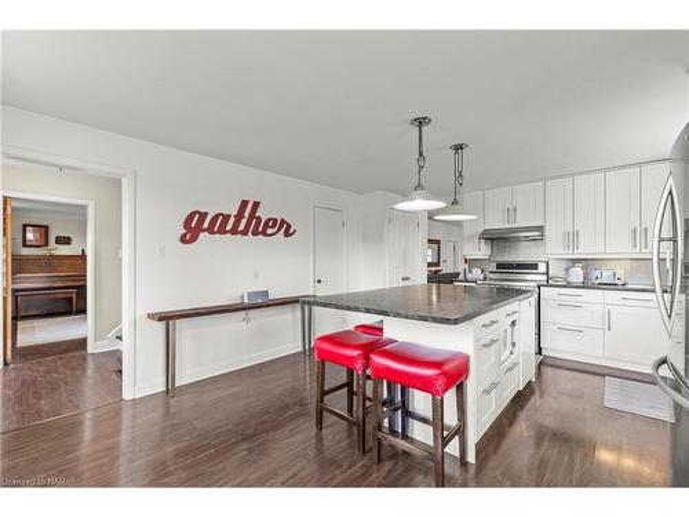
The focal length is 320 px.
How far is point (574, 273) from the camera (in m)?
4.20
